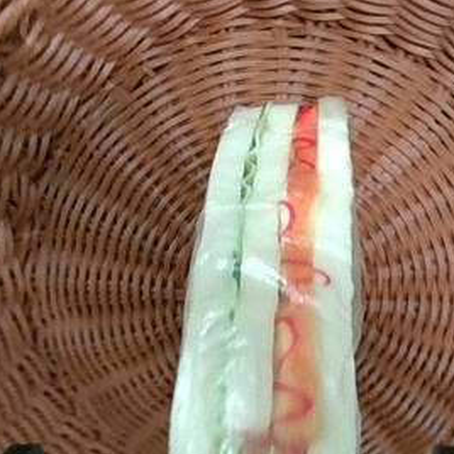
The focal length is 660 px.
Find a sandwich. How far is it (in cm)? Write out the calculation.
Position in the image: (263, 314)
Opposite edges: (183, 311), (358, 309)
Apparent span = √((358 - 183)² + (311 - 309)²) = 175 px
True span ≈ 5.3 cm
Depth = focal length · true span / apparent span = 660 · 5.3 / 175 = 20.0 cm
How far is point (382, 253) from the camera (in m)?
0.28
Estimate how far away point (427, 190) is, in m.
0.27
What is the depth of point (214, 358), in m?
0.18
